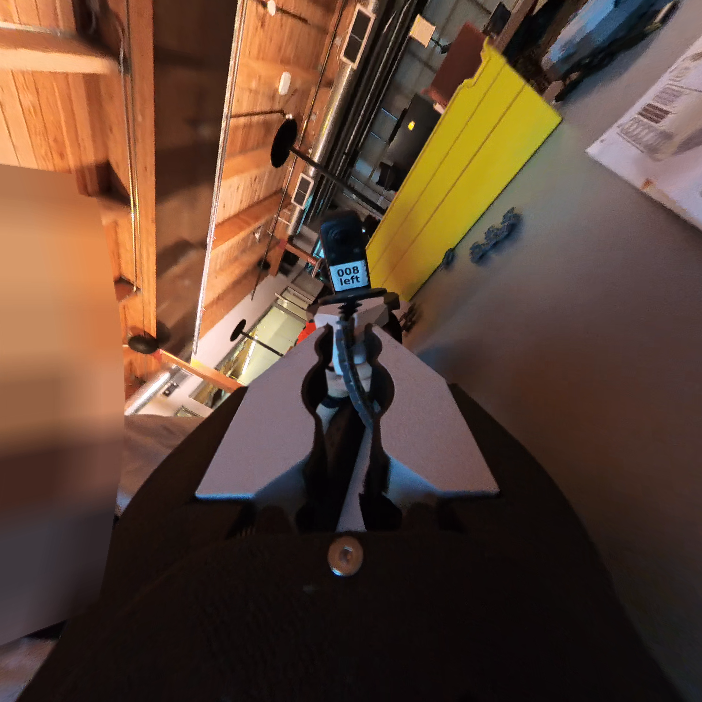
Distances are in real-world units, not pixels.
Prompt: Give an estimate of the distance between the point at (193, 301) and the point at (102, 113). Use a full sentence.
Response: The point at (193, 301) and the point at (102, 113) sit about 232 centimetres from each other.

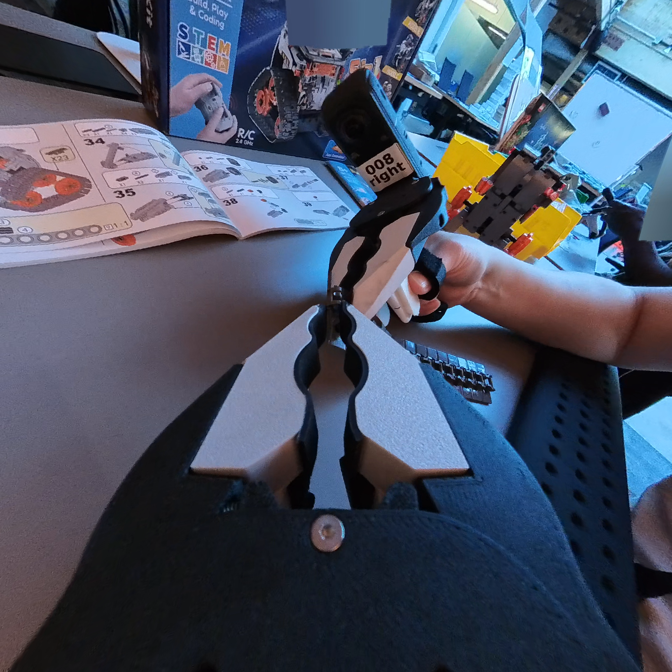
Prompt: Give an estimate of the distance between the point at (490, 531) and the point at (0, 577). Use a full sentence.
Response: The point at (490, 531) and the point at (0, 577) sit about 15 centimetres from each other.

